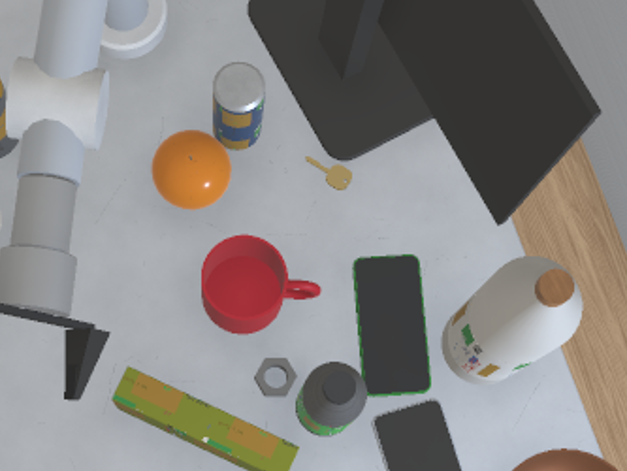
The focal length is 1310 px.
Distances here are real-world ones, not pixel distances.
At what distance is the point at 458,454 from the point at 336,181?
32.1 centimetres

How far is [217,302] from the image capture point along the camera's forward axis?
1.386 metres

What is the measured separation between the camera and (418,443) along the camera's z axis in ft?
4.470

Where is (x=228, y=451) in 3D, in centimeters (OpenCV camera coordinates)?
(-8.2, 20.9, 126.1)

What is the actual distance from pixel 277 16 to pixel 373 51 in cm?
11.4

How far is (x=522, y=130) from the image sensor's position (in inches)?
43.62

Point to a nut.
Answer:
(275, 364)

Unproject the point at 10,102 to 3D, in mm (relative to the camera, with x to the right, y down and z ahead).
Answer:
(-258, -113, 1119)

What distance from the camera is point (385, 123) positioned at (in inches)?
56.75

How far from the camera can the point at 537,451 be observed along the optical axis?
54.27 inches

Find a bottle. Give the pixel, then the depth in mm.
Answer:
(513, 321), 1148 mm

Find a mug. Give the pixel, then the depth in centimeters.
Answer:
[247, 285], 139.3 centimeters

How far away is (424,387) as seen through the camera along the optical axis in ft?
4.518

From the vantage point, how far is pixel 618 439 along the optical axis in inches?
80.45

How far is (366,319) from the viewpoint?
139.0cm
